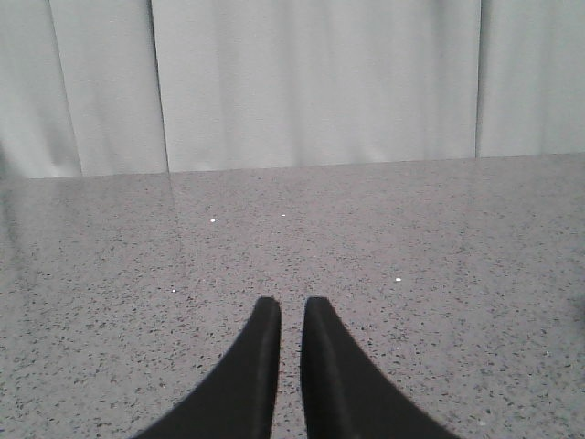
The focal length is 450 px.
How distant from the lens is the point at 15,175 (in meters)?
0.643

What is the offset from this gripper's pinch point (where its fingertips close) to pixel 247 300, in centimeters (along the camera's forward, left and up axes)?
(19.9, 3.2, -3.6)

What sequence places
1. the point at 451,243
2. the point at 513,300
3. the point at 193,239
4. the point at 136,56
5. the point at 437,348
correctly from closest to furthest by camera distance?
1. the point at 437,348
2. the point at 513,300
3. the point at 451,243
4. the point at 193,239
5. the point at 136,56

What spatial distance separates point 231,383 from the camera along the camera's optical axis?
0.074 m

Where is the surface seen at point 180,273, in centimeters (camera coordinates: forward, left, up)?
(35.7, 8.9, -5.7)

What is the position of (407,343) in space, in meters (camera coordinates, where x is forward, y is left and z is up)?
(0.264, -0.066, -0.083)

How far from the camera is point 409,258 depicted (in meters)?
0.363

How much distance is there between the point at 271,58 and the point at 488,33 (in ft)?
0.943

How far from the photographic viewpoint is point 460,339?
0.869ft

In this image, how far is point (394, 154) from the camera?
647mm

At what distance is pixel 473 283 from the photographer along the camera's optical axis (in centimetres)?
32.1

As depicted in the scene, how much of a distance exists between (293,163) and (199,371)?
428mm

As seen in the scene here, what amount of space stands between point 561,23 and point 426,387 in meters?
0.568

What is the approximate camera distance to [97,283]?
34.9 centimetres

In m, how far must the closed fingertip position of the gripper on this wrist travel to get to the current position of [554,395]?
0.176

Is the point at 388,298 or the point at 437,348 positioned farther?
the point at 388,298

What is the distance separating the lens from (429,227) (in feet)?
1.376

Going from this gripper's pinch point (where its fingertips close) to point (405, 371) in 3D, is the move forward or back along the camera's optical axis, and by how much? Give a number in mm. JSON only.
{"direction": "forward", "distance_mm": 126}

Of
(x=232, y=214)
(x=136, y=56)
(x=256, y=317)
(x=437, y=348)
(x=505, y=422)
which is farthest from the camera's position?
(x=136, y=56)

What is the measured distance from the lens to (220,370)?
78 mm

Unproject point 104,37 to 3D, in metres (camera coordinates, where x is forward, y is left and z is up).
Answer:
(0.570, 0.236, 0.205)

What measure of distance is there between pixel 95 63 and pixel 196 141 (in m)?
0.157

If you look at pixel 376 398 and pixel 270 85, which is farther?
pixel 270 85

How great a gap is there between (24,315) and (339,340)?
0.979 ft

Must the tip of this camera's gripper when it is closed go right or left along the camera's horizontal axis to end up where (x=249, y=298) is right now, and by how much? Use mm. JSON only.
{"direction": "left", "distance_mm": 31}

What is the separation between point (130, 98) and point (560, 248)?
520 mm
